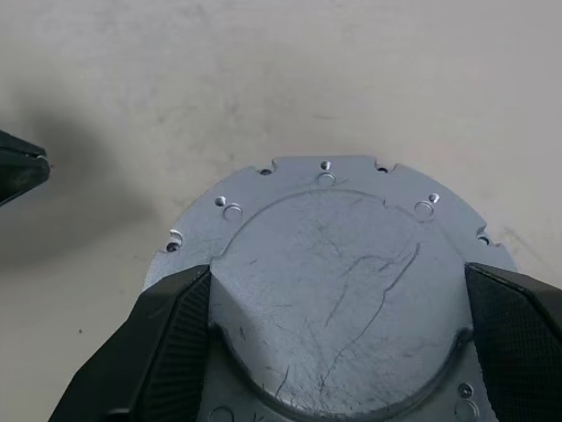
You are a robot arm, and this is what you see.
Prompt: What's the camera's distance to the spot at pixel (283, 83)? No need to be exact. Tell me briefly.
Response: The depth is 0.18 m.

Prompt: Can you tell me which is farther away, the spot at pixel (500, 391) or the spot at pixel (328, 10)? Tell me briefly.
Response: The spot at pixel (328, 10) is further.

Prompt: How much distance separates the camera from the spot at pixel (304, 220)? No need to be exact. Tell me briefly.
Response: Its depth is about 0.10 m.

Prompt: Is the spot at pixel (171, 208) farther from the camera than the spot at pixel (445, 222), or is it the other way around? Tell me briefly.
Response: That's the spot at pixel (171, 208).

Prompt: I'd like the distance from the camera to the spot at pixel (454, 413). No need to be exact. Tell me briefly.
Response: That's 0.08 m.

